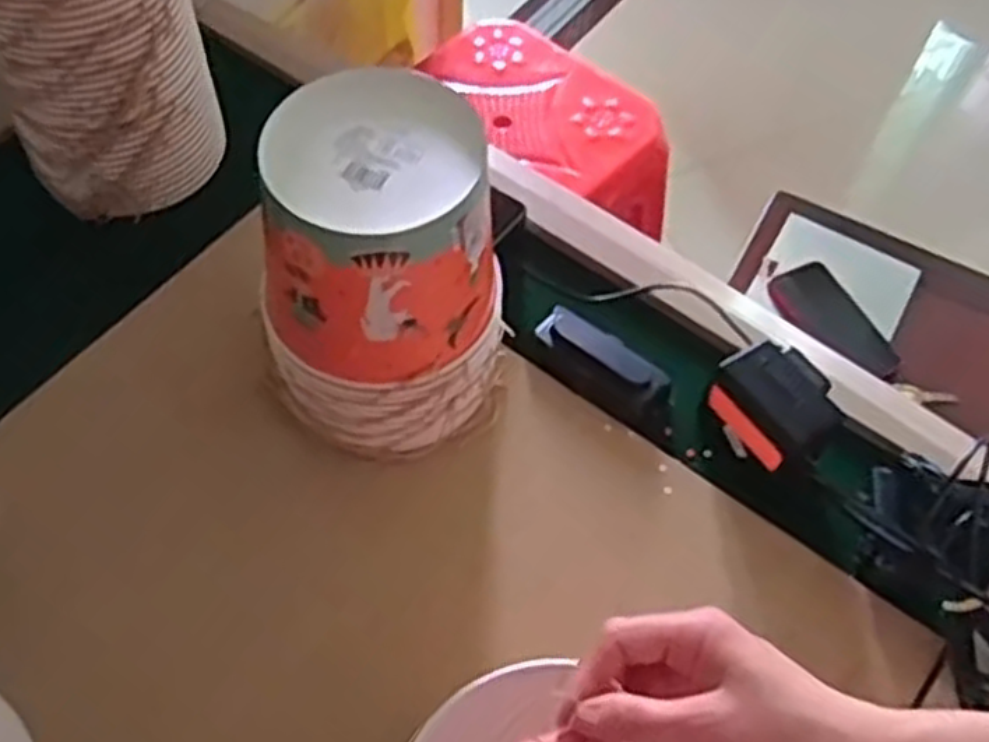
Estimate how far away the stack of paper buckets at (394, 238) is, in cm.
62.5
